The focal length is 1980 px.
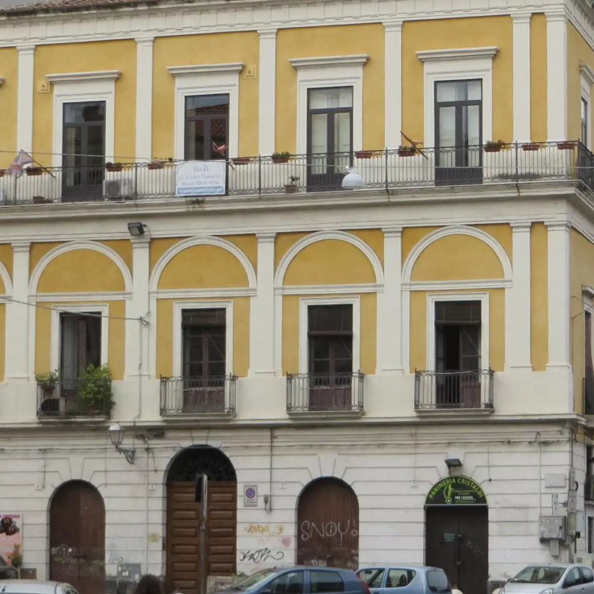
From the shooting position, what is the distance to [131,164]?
51.4m

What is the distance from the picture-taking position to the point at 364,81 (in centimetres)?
4998

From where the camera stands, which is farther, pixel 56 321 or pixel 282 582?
pixel 56 321

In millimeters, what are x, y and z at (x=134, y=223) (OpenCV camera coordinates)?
(-4175, -1896, 50810)

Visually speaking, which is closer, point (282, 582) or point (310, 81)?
point (282, 582)

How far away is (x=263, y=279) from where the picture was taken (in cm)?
5008

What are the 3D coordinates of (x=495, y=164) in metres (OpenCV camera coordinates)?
(4.88, -3.27, 48.55)

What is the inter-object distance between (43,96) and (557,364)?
15567mm

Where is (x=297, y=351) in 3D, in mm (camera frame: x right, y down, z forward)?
(24, 1374, 49748)

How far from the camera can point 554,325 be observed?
48.0m

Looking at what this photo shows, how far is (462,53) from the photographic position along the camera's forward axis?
161ft

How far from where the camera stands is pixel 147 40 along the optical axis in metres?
51.9

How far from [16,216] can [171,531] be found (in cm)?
916

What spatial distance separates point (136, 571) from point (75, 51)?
545 inches

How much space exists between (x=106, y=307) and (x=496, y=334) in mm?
10330

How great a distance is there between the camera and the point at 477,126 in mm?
49156

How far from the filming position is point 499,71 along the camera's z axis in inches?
1930

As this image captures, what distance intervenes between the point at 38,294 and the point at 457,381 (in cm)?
1149

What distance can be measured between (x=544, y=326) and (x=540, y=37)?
23.6 ft

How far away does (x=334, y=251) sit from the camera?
49685 millimetres

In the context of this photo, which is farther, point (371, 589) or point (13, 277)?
point (13, 277)
